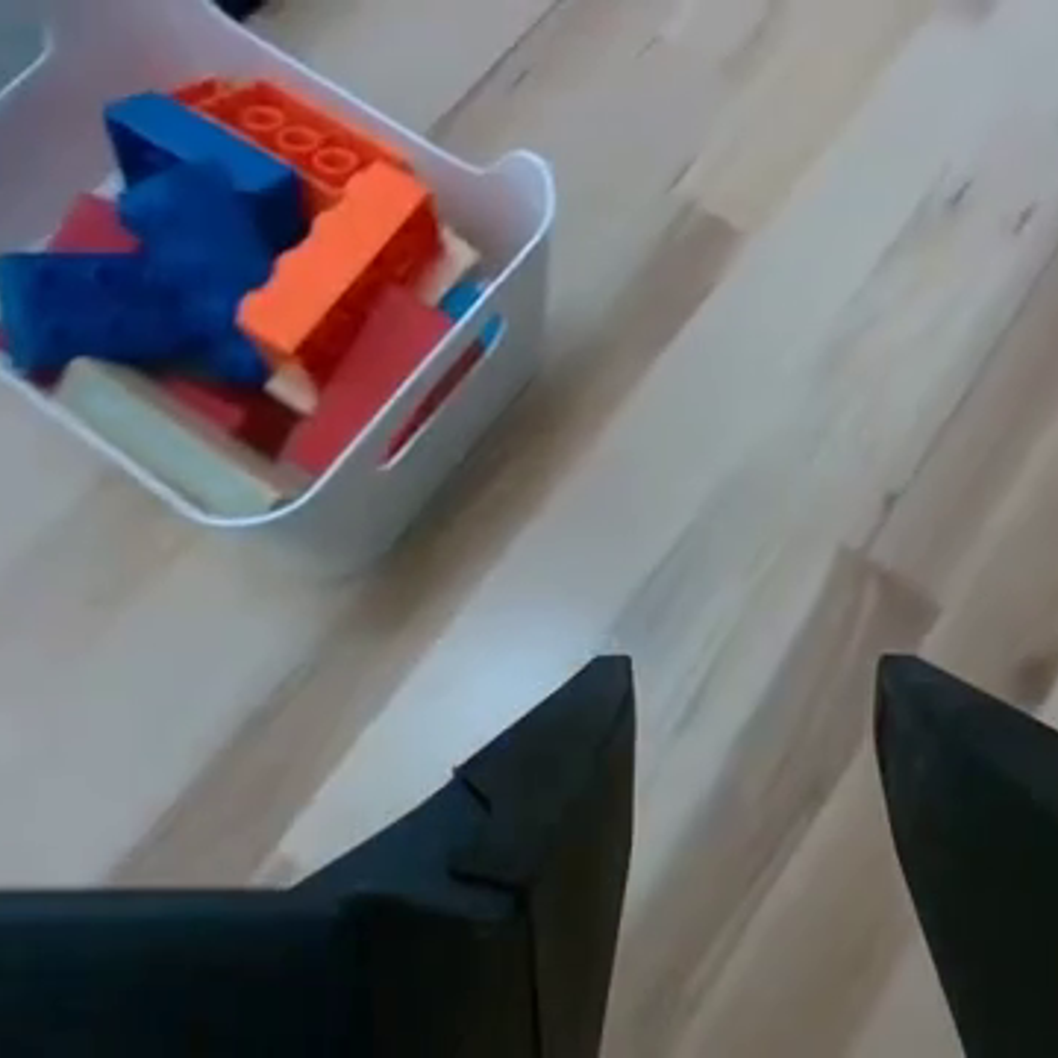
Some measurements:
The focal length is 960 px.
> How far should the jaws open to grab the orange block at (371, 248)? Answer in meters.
It measures about 0.025 meters.
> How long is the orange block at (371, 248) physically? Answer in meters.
I'd put the orange block at (371, 248) at 0.066 meters.
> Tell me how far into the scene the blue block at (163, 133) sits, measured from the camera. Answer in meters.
Its depth is about 0.294 meters.
